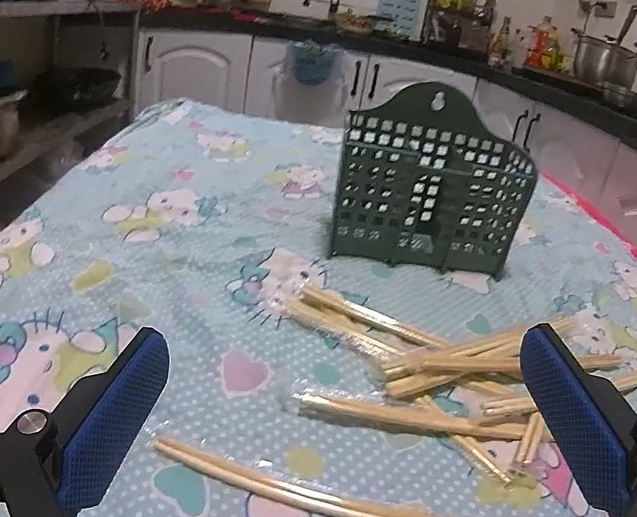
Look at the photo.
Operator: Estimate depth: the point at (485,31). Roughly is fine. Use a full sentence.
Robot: The range from the camera to the point at (485,31) is 167 cm.
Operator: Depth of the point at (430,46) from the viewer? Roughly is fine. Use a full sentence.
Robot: From the lens, the point at (430,46) is about 168 cm away.
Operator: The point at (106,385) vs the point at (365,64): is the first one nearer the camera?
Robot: yep
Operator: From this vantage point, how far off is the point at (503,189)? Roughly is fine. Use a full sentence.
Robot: From the lens, the point at (503,189) is about 35 cm away.
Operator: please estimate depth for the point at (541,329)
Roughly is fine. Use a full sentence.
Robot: The point at (541,329) has a depth from the camera of 10 cm.
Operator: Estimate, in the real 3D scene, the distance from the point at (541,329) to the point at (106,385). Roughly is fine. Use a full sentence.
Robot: Between the point at (541,329) and the point at (106,385), the distance is 11 cm.
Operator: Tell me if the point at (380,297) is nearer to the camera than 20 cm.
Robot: nope
